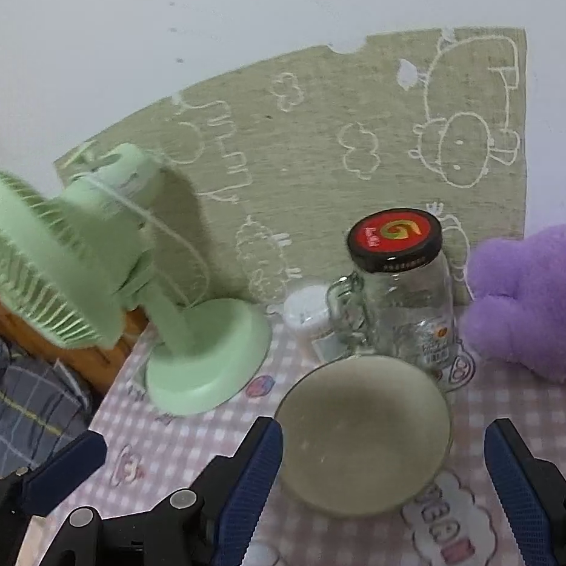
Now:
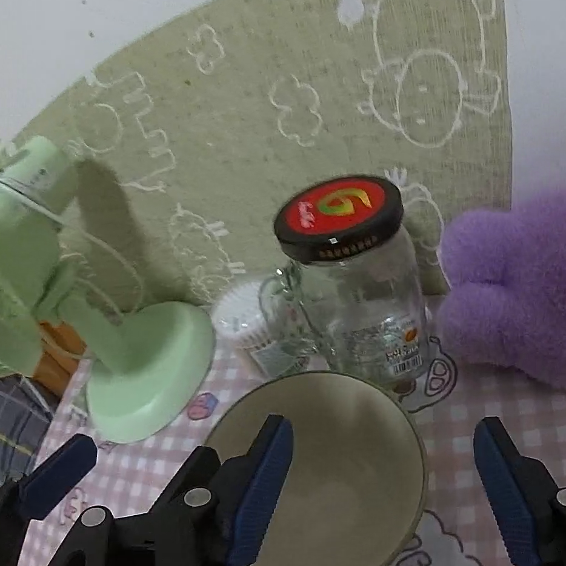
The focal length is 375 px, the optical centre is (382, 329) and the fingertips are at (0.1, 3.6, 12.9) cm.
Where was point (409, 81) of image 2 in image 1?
[450, 136]
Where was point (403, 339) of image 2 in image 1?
[436, 335]
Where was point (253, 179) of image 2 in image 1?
[318, 201]
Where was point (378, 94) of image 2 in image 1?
[425, 143]
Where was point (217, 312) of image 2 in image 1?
[285, 306]
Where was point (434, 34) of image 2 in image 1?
[470, 100]
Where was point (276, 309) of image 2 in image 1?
[339, 308]
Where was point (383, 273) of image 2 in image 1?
[425, 284]
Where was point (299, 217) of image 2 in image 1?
[366, 238]
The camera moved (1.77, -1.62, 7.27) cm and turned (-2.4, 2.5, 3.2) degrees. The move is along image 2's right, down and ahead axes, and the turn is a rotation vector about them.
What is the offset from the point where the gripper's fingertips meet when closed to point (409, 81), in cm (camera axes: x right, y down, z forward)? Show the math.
Match in image 1: (450, 136)
Lens distortion: too large to triangulate
Depth ≈ 20.4 cm
Right of the camera ≈ 1.8 cm
Down from the camera ≈ -16.1 cm
Offset = (right, down, depth) - fingertips = (1.8, -16.1, 20.4) - (0.1, 3.6, 12.9) = (1.7, -19.7, 7.5) cm
Between the fingers? no
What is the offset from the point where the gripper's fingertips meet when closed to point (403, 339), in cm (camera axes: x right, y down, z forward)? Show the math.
Match in image 1: (436, 335)
Lens distortion: small
With the camera's turn undone = (436, 335) rotated by (2.4, -2.5, -3.2) degrees = (419, 317)
Parallax in y = 317 - 339 = -22 px
Pixels from centre = 317 - 329 = -12 px
Depth = (focal length × move down - pixels from centre × move ahead) / parallax = (375 × (-1.62) - (-12) × 7.27) / (-22) = (-607.5 - (-87.24)) / (-22) = -520.26 / (-22) = 23.6 cm
Right of the camera = (x - centre x) × depth / focal length = (403 - 382) × 23.6 / 375 = 1.3 cm
Down from the camera = (y - centre y) × depth / focal length = (339 - 329) × 23.6 / 375 = 0.6 cm
Offset = (right, down, depth) - fingertips = (1.3, 0.6, 23.6) - (0.1, 3.6, 12.9) = (1.2, -3.0, 10.7) cm
Between the fingers? no
